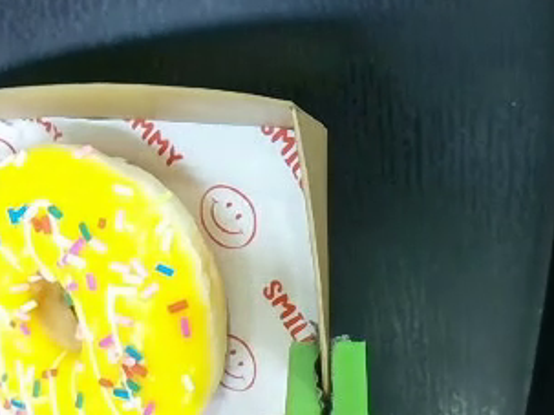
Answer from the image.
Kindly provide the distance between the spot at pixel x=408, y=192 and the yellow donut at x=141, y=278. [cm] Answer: 9.2 cm
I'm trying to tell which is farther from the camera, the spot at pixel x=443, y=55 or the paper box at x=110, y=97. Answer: The spot at pixel x=443, y=55
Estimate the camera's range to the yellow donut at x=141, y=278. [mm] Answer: 158 mm
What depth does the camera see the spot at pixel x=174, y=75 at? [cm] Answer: 20.3 cm
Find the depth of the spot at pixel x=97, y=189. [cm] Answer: 15.9 cm
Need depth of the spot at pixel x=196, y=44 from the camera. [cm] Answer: 19.8 cm
